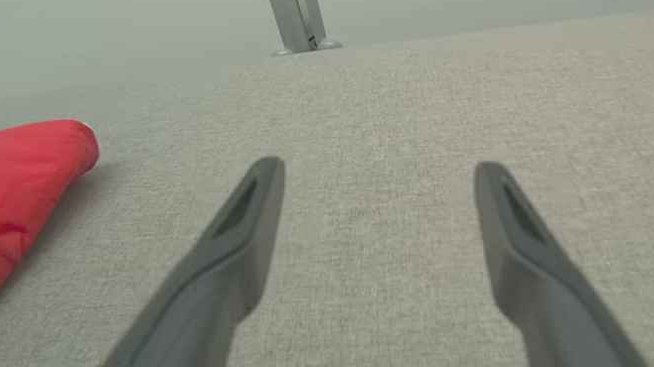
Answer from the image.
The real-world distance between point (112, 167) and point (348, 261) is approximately 0.183 meters.
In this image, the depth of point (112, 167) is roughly 0.318 meters.
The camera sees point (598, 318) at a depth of 0.067 meters.
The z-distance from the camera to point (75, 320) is 0.225 meters.
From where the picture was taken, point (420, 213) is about 0.220 meters away.
